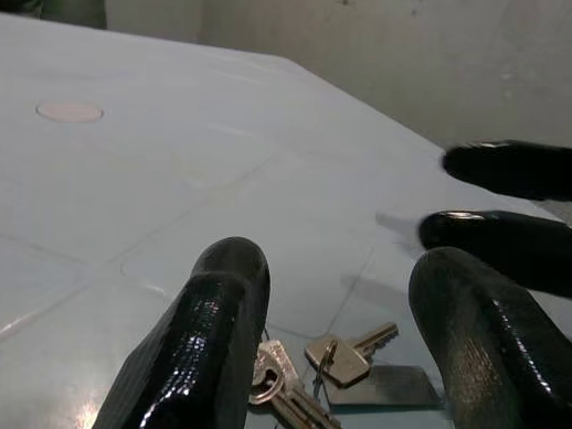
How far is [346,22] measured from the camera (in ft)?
2.916

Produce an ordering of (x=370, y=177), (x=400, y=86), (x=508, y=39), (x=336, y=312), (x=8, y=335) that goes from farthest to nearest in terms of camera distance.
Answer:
(x=400, y=86)
(x=508, y=39)
(x=370, y=177)
(x=336, y=312)
(x=8, y=335)

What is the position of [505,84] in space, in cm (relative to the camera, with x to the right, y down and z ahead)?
(32.2, -19.1, 64.5)

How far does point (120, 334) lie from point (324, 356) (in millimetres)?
83

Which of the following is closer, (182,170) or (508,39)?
(182,170)

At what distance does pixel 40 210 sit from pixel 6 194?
2.6cm

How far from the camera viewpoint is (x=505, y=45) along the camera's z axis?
2.117 feet

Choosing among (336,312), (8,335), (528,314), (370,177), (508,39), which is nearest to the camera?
(528,314)

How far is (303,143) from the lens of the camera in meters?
0.439

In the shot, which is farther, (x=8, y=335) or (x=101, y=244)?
(x=101, y=244)

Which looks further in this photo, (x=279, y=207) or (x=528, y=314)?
(x=279, y=207)

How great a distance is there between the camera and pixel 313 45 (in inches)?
38.07

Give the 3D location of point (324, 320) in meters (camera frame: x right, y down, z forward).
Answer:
(0.018, 0.050, 0.211)

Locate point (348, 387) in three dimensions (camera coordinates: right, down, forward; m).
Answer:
(0.025, 0.069, 0.177)

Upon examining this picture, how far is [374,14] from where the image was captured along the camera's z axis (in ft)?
2.754

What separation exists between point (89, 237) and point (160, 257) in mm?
39

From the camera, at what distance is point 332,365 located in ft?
0.606

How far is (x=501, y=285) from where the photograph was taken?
0.075 metres

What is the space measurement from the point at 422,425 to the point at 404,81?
0.733 metres

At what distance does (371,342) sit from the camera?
0.202 m

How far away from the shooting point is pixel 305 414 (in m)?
0.162

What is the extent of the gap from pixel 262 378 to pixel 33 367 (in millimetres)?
81

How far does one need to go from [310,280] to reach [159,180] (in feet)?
0.444
